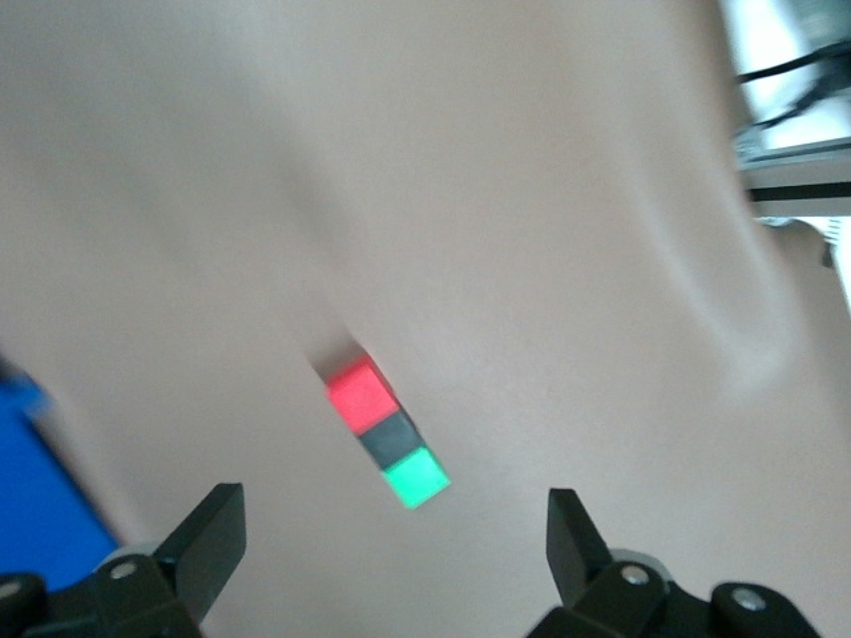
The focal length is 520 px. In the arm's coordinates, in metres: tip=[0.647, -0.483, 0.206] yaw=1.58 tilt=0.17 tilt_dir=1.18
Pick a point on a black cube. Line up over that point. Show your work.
Black cube: at (388, 436)
Where the gripper would land: (370, 372)
Gap right in the picture ~ 0.012 m
Gap up in the picture ~ -0.049 m
Picture right, in the arm's axes = (cos(yaw), sin(yaw)) = (cos(1.58), sin(1.58)) = (-0.009, 1.000)
Picture up, in the arm's axes = (-sin(yaw), cos(yaw)) = (-1.000, -0.009)
Move = gap right * picture right + gap up * picture up = 0.012 * (-0.009, 1.000) + (-0.049) * (-1.000, -0.009) = (0.049, 0.012) m
Target = tip + move = (0.647, -0.483) + (0.049, 0.012) = (0.696, -0.471) m
Length of the move = sqrt(0.049**2 + 0.012**2) = 0.050 m
Lined up before moving (within 0.02 m)? 0.050 >= 0.02, so no
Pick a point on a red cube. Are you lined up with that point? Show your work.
Red cube: at (357, 394)
Where the gripper would land: (370, 372)
Gap right in the picture ~ -0.010 m
Gap up in the picture ~ -0.016 m
Picture right, in the arm's axes = (cos(yaw), sin(yaw)) = (cos(1.58), sin(1.58)) = (-0.009, 1.000)
Picture up, in the arm's axes = (-sin(yaw), cos(yaw)) = (-1.000, -0.009)
Move = gap right * picture right + gap up * picture up = -0.010 * (-0.009, 1.000) + (-0.016) * (-1.000, -0.009) = (0.016, -0.010) m
Target = tip + move = (0.647, -0.483) + (0.016, -0.010) = (0.663, -0.493) m
Length of the move = sqrt(0.016**2 + (-0.010)**2) = 0.019 m
Lined up (within 0.02 m)? 0.019 < 0.02, so yes
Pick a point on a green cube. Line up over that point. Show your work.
Green cube: at (419, 480)
Where the gripper would land: (370, 372)
Gap right in the picture ~ 0.033 m
Gap up in the picture ~ -0.085 m
Picture right, in the arm's axes = (cos(yaw), sin(yaw)) = (cos(1.58), sin(1.58)) = (-0.009, 1.000)
Picture up, in the arm's axes = (-sin(yaw), cos(yaw)) = (-1.000, -0.009)
Move = gap right * picture right + gap up * picture up = 0.033 * (-0.009, 1.000) + (-0.085) * (-1.000, -0.009) = (0.085, 0.034) m
Target = tip + move = (0.647, -0.483) + (0.085, 0.034) = (0.732, -0.449) m
Length of the move = sqrt(0.085**2 + 0.034**2) = 0.092 m
Lined up before moving (within 0.02 m)? 0.092 >= 0.02, so no
